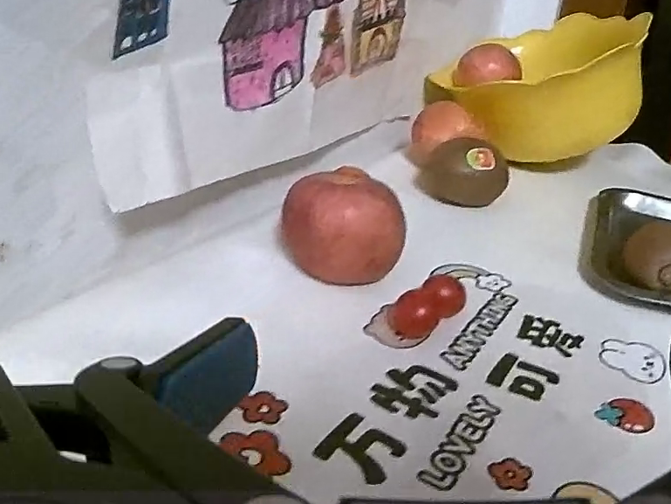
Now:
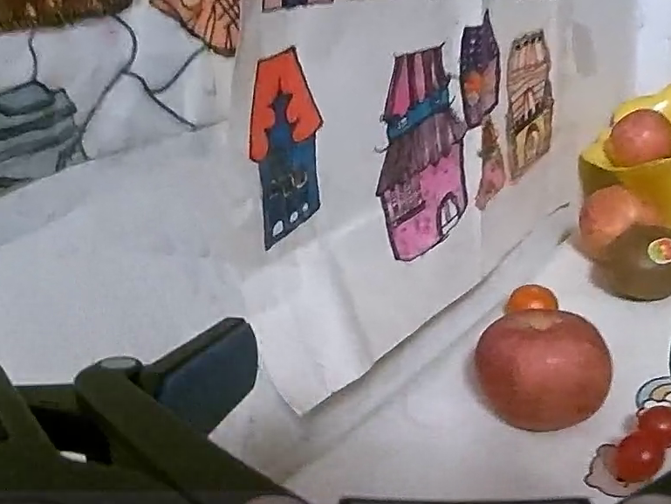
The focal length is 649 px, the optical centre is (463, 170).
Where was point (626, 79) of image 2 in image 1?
[489, 22]
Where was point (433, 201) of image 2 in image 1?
[270, 64]
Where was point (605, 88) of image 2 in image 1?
[464, 22]
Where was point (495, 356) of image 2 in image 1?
[297, 201]
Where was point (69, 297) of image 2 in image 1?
out of view
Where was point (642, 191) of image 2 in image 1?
[474, 110]
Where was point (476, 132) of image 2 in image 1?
[321, 14]
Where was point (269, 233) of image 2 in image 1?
[118, 44]
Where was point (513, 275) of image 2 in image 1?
[339, 159]
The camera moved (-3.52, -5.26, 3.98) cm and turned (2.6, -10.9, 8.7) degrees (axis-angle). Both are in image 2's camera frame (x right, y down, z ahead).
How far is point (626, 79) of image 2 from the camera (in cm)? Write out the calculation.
Same point in image 1: (489, 22)
Lens distortion: small
Without the rotation = (489, 22) rotated by (-2.6, 10.9, -8.7) degrees = (593, 38)
Shift in y = 38 - 79 = -41 px
Pixels from centre = 38 - 170 = -132 px
Depth = (focal length * move down - pixels from centre * move ahead) / shift = (649 * (-5.26) - (-132) * 3.98) / (-41) = (-3413.74 - (-525.36)) / (-41) = -2888.38 / (-41) = 70.4 cm
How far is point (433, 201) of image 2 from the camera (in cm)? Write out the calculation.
Same point in image 1: (270, 64)
Lens distortion: too large to triangulate
Depth by eye: about 36.9 cm
